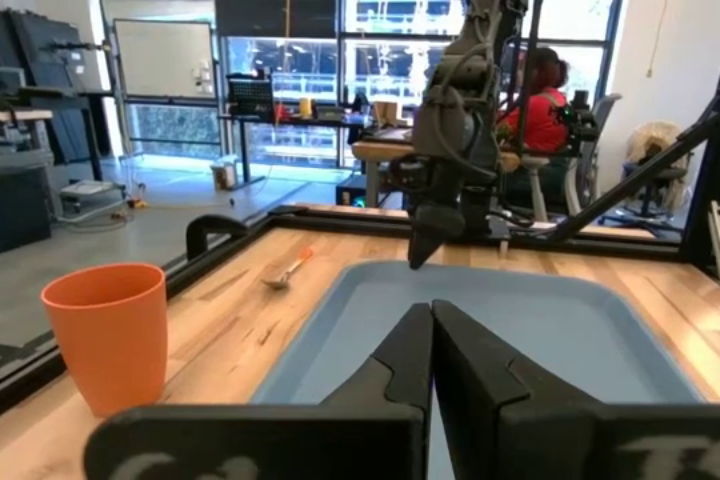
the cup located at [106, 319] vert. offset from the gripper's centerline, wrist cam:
9.7 cm down
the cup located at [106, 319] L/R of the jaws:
Left
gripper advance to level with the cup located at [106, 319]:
16.7 cm
